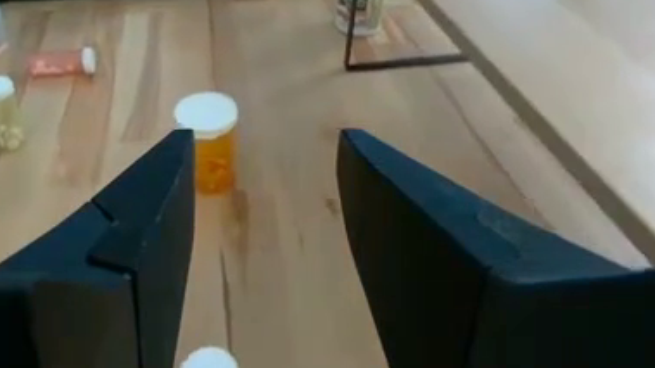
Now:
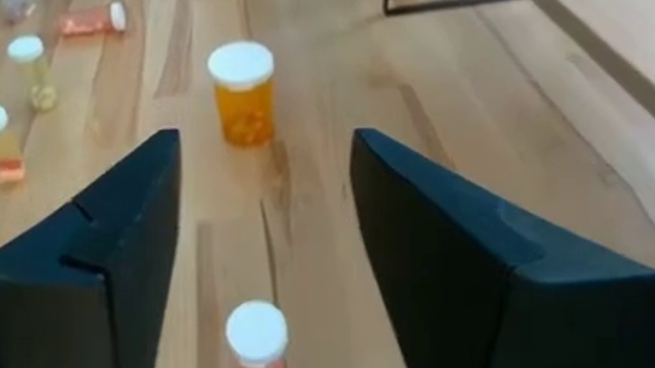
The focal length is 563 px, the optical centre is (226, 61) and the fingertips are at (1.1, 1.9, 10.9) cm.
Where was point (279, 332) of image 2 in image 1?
out of view
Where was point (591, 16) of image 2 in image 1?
[524, 85]
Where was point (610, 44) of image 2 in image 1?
[542, 113]
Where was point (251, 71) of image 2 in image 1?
[217, 120]
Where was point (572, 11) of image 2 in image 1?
[508, 78]
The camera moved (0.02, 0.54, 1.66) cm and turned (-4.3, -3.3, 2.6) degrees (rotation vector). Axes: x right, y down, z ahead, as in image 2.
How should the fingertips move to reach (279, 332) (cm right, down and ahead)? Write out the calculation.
Same point in image 1: out of view, so can't triangulate
Depth: about 23.3 cm
Right of the camera = (x - centre x) * depth / focal length = (279 - 226) * 23.3 / 563 = 2.2 cm
Down from the camera = (y - centre y) * depth / focal length = (332 - 61) * 23.3 / 563 = 11.2 cm
From the fingertips = (right, down, depth) - fingertips = (2.2, 11.2, 23.3) - (1.1, 1.9, 10.9) = (1.1, 9.3, 12.4) cm
Is that point where the fingertips would close? no
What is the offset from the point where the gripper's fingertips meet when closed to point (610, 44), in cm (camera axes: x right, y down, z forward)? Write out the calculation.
Same point in image 1: (542, 113)
Lens distortion: small, but the parallax is too slight for a reliable depth
Depth: about 23.4 cm
Right of the camera: about 16.2 cm
Down from the camera: about -0.7 cm
From the fingertips = (right, down, depth) - fingertips = (16.2, -0.7, 23.4) - (1.1, 1.9, 10.9) = (15.1, -2.6, 12.5) cm
Is that point where the fingertips would close? no
